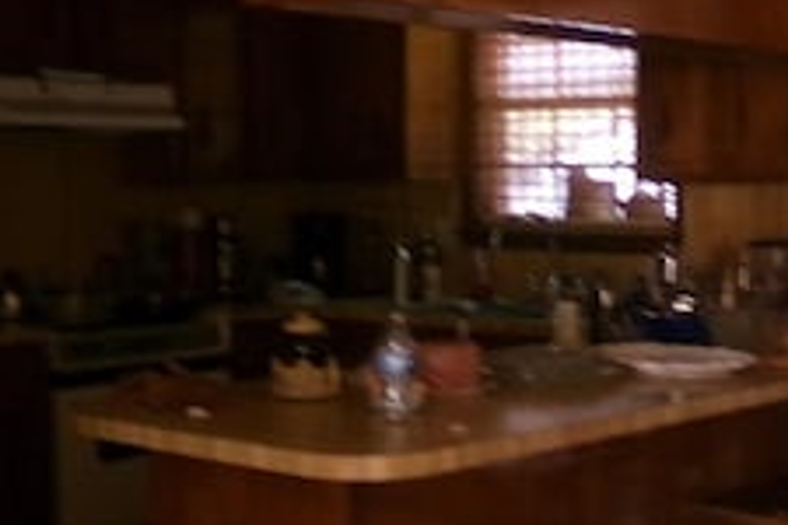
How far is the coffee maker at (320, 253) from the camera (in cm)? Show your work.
Edges: (325, 211), (326, 294)
Physical size ≈ 34.8 cm
Size in pixels = sqrt((326 - 325)^2 + (294 - 211)^2) = 83 px
Focal length ≈ 1440 px
Distance from the camera = focal length * physical size / size in pixels = 1440 * 34.8 / 83 = 603.8 cm
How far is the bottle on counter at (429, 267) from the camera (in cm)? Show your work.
Edges: (426, 236), (428, 306)
Physical size ≈ 28.1 cm
Size in pixels = sqrt((428 - 426)^2 + (306 - 236)^2) = 70 px
Distance from the camera = focal length * physical size / size in pixels = 1440 * 28.1 / 70 = 578.1 cm
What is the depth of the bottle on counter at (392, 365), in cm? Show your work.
Edges: (390, 315), (404, 417)
Physical size ≈ 21.1 cm
Size in pixels = sqrt((404 - 390)^2 + (417 - 315)^2) = 103 px
Distance from the camera = focal length * physical size / size in pixels = 1440 * 21.1 / 103 = 295.0 cm
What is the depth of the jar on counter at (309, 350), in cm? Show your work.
Edges: (305, 310), (305, 400)
Physical size ≈ 19.3 cm
Size in pixels = 400 - 310 = 90 px
Distance from the camera = focal length * physical size / size in pixels = 1440 * 19.3 / 90 = 308.8 cm
